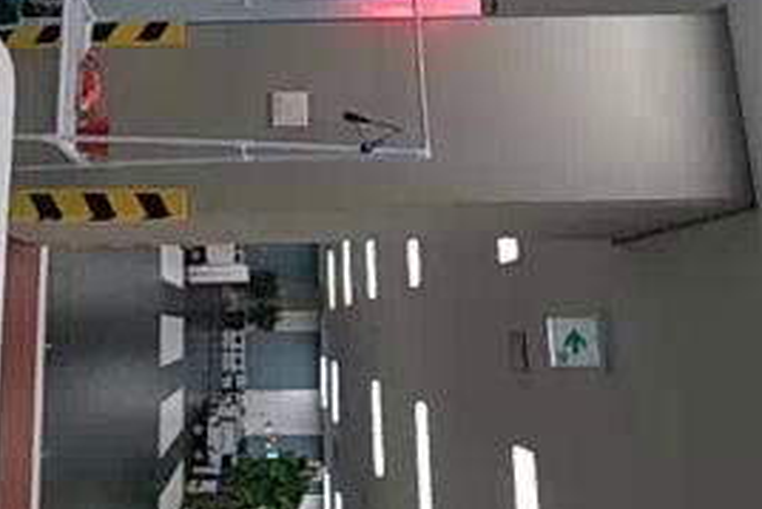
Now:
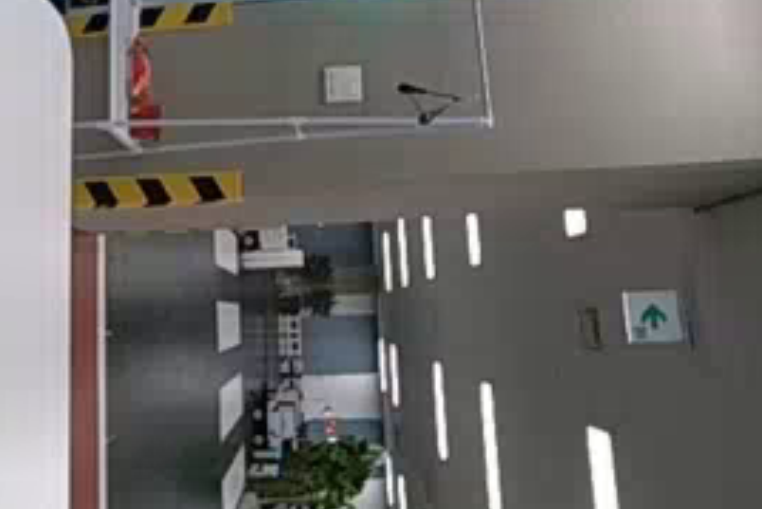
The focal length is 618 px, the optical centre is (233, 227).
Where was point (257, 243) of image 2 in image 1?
[203, 257]
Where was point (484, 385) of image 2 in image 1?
[420, 404]
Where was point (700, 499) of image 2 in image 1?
out of view
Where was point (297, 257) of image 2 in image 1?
[242, 272]
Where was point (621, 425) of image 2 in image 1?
[541, 446]
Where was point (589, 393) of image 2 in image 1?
[516, 415]
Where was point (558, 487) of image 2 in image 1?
[485, 505]
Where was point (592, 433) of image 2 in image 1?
[517, 452]
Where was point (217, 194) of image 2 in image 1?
[163, 211]
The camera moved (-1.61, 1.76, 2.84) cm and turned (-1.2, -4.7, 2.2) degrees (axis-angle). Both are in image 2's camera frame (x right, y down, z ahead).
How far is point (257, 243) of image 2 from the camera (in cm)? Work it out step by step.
In image 1: (203, 257)
Lens distortion: small
Without the rotation = (203, 257) rotated by (1.2, 4.7, -2.2) degrees = (255, 244)
Disparity in x = 255 − 257 = -2 px, too small to triangulate
Depth by eye ≈ 946.5 cm
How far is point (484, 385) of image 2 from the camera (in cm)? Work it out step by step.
In image 1: (420, 404)
Lens distortion: small
Without the rotation = (420, 404) rotated by (1.2, 4.7, -2.2) degrees = (482, 387)
Disparity in x = 482 − 484 = -2 px, too small to triangulate
Depth by eye ≈ 610.5 cm
